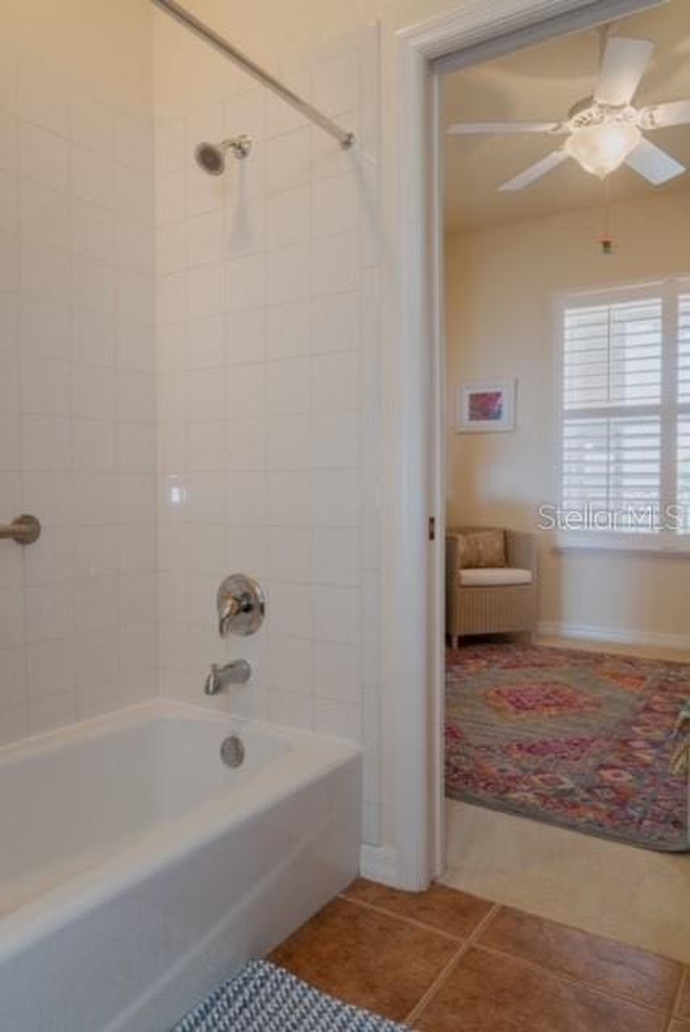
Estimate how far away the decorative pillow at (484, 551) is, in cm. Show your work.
Opposite edges: (457, 549), (506, 550)
True size ~ 33.0 cm
Size in the image = sqrt((506 - 457)**2 + (550 - 549)**2) = 49 px
Focal length ~ 690 px
Distance from the camera = focal length * true size / size in the image = 690 * 33.0 / 49 = 464.7 cm
